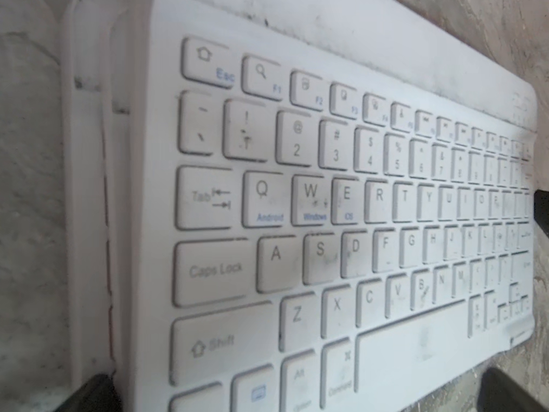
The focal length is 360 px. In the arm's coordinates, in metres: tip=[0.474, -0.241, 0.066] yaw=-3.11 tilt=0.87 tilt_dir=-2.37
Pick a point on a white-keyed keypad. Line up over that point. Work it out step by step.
White-keyed keypad: at (349, 214)
Spot straight below the gripper: (267, 368)
Offset right in the picture ≈ 0.033 m
Offset up in the picture ≈ 0.041 m
Picture right, in the arm's axes = (cos(yaw), sin(yaw)) = (cos(-3.11), sin(-3.11)) = (-1.000, -0.032)
Picture up, in the arm's axes = (-sin(yaw), cos(yaw)) = (0.032, -1.000)
Move = offset right · picture right + offset up · picture up = 0.033 · (-1.000, -0.032) + 0.041 · (0.032, -1.000) = (-0.032, -0.042) m
Target = tip + move = (0.474, -0.241) + (-0.032, -0.042) = (0.442, -0.283) m
Length of the move = √((-0.032)² + (-0.042)²) = 0.053 m
Lined up before moving (within 0.02 m)? 0.053 ≥ 0.02, so no
